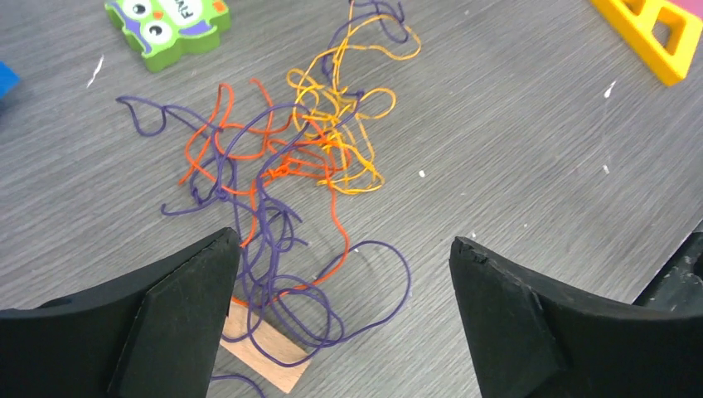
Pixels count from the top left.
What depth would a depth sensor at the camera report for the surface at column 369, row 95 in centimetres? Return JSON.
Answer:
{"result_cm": 28.7}
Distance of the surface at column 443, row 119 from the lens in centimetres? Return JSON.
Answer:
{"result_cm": 29.8}
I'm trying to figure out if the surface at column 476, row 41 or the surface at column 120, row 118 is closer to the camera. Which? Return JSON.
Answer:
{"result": "surface at column 120, row 118"}
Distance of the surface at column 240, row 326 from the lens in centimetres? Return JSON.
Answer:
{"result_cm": 21.1}
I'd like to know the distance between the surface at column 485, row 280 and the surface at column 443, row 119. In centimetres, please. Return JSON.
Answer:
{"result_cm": 21.1}
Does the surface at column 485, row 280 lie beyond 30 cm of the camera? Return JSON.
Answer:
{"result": false}
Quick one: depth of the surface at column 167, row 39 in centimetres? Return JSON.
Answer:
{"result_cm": 23.8}
